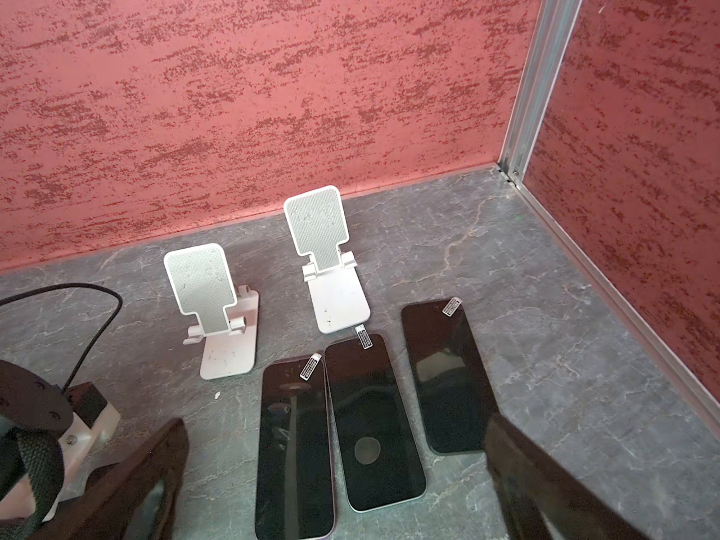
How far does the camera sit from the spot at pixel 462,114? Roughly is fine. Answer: Approximately 0.50 m.
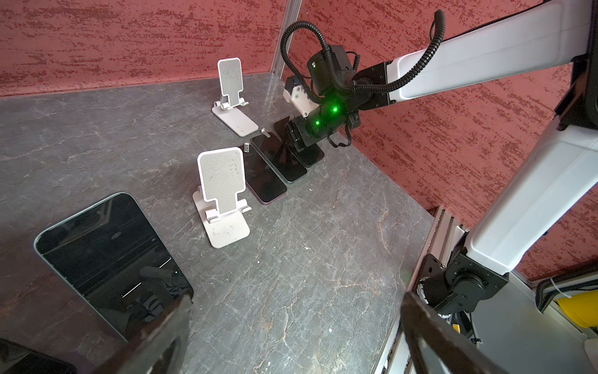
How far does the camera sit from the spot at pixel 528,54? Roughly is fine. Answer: Approximately 0.22 m.
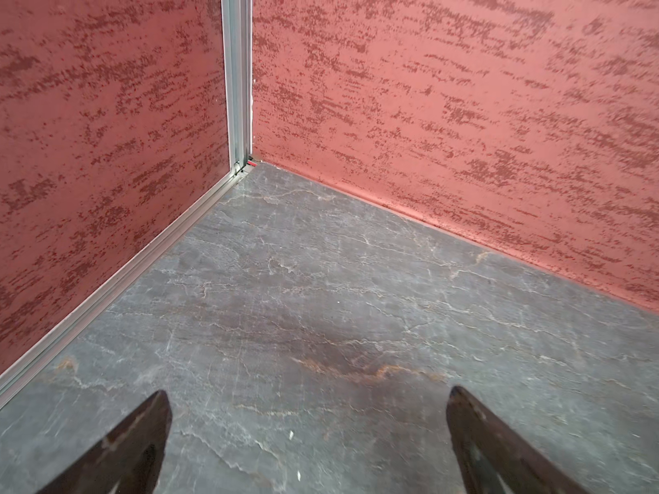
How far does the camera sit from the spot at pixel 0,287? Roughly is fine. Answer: Approximately 0.24 m.
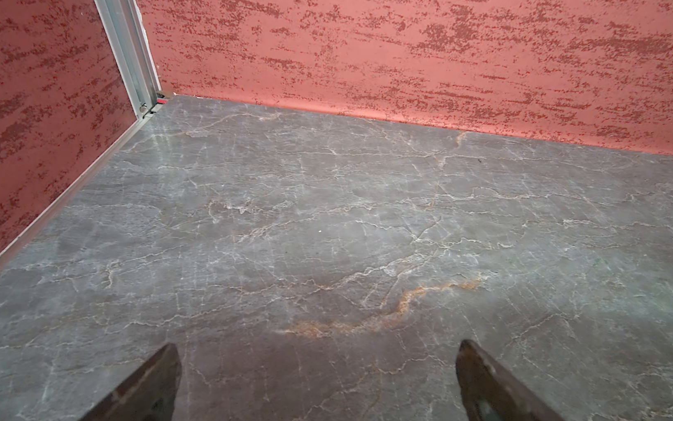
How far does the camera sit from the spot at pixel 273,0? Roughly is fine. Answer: Approximately 0.34 m.
